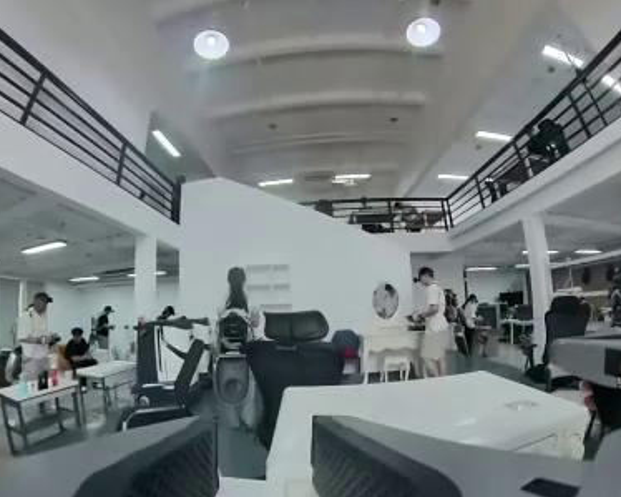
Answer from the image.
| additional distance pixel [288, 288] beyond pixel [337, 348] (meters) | 2.9 |
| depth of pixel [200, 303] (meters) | 3.9 |
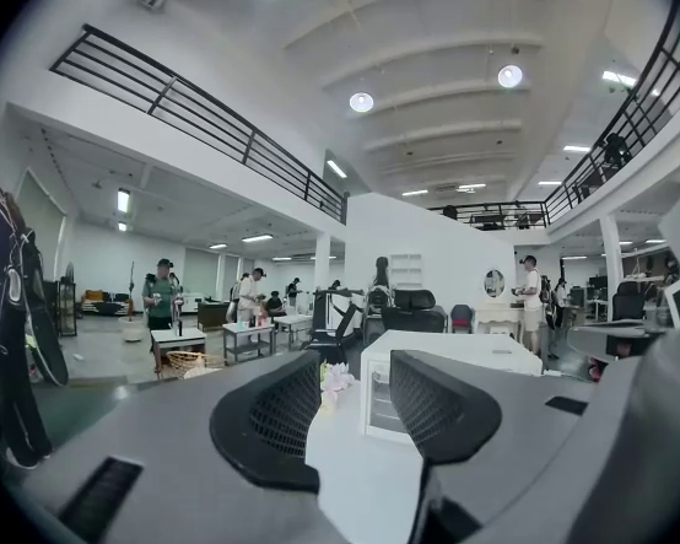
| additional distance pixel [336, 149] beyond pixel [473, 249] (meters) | 1.3 |
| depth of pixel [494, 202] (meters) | 7.1 |
